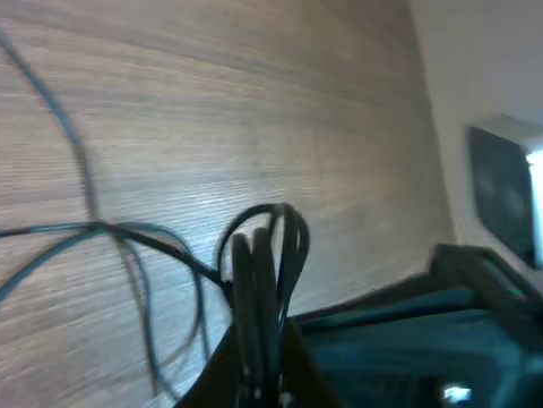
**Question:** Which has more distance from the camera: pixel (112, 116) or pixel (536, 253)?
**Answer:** pixel (112, 116)

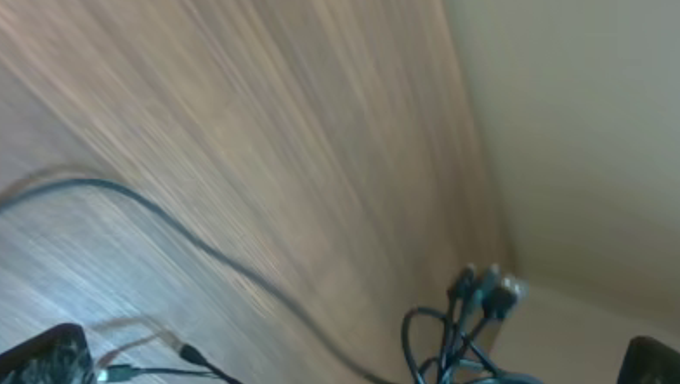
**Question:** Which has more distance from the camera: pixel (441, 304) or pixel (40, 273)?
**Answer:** pixel (441, 304)

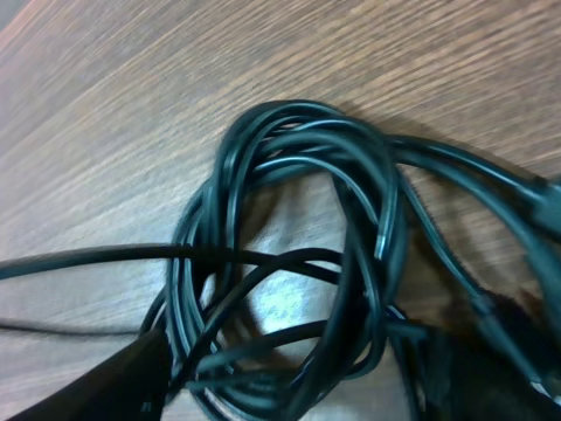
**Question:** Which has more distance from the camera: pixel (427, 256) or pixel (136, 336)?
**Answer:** pixel (136, 336)

